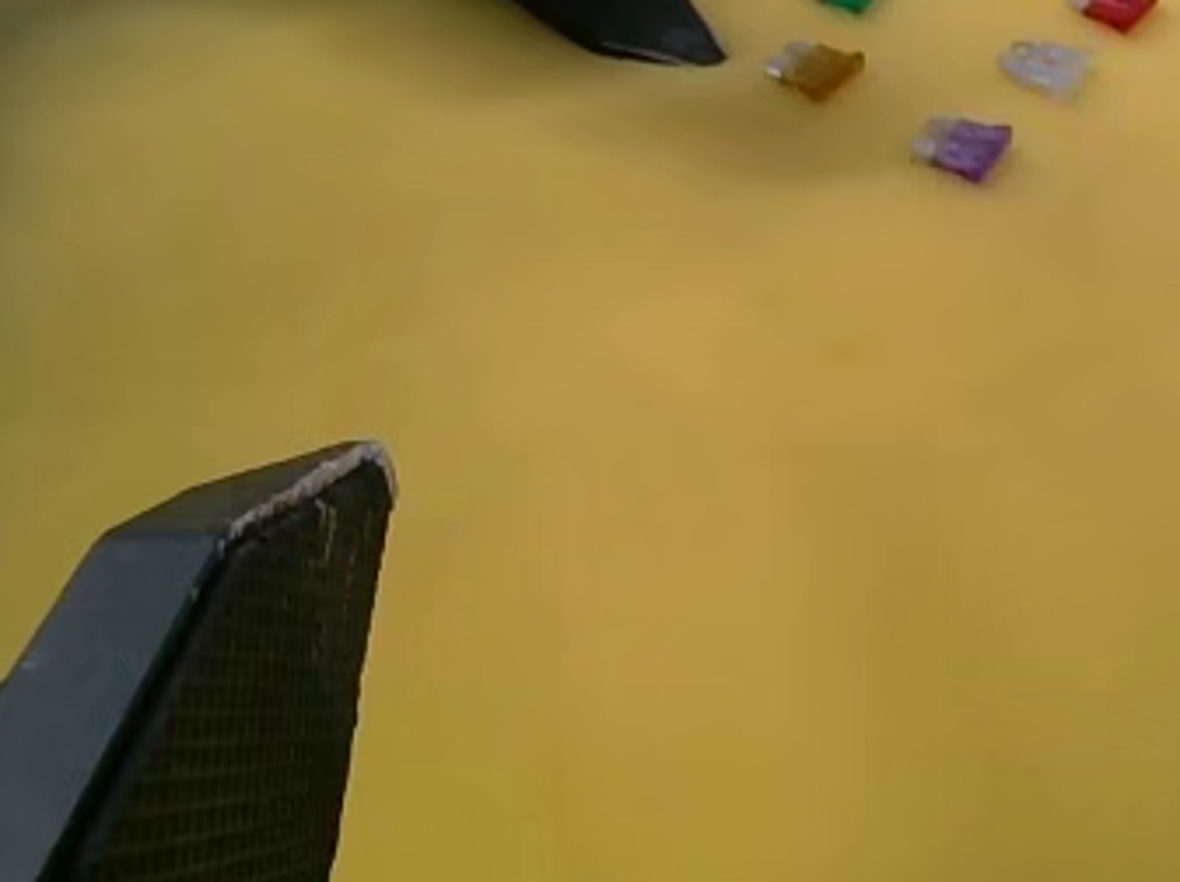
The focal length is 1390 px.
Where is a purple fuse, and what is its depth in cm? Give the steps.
Position in the image: (957, 145)
Edge pixels: (915, 140), (1001, 156)
Size in pixels = √((1001 − 915)² + (156 − 140)²) = 87 px
Actual size ≈ 1.9 cm
Depth = focal length × actual size / size in pixels = 1390 × 1.9 / 87 = 30.4 cm
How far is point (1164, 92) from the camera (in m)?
0.319
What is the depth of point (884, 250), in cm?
27.6
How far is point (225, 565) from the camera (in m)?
0.073
